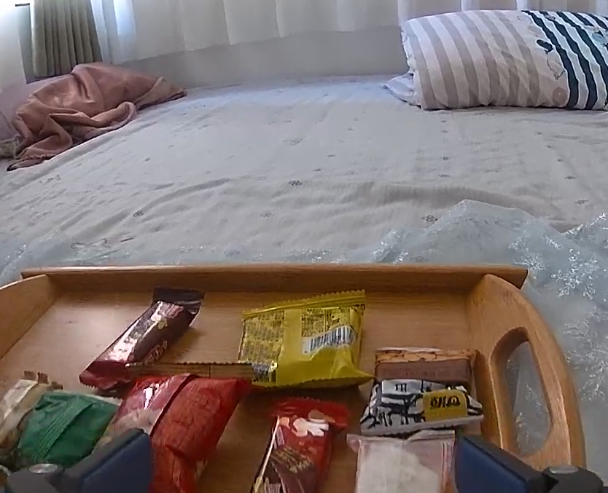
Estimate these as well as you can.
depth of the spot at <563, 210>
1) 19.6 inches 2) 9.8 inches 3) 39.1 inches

1) 19.6 inches

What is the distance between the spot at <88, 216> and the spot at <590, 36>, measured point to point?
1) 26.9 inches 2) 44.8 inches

2) 44.8 inches

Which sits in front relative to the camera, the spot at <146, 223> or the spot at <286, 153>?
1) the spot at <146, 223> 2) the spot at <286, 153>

1) the spot at <146, 223>

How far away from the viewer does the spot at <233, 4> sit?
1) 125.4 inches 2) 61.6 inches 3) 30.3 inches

2) 61.6 inches

